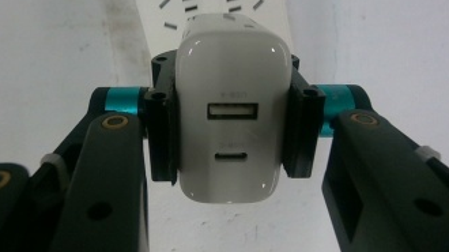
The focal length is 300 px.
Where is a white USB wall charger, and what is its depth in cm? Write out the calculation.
Location: (233, 67)
Edge pixels: (180, 108), (285, 108)
Size in pixels = 285 - 180 = 105 px
Physical size ~ 3.1 cm
Distance = focal length * physical size / size in pixels = 300 * 3.1 / 105 = 8.9 cm
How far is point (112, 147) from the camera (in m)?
0.07
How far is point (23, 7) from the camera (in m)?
0.20
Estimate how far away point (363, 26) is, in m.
0.21
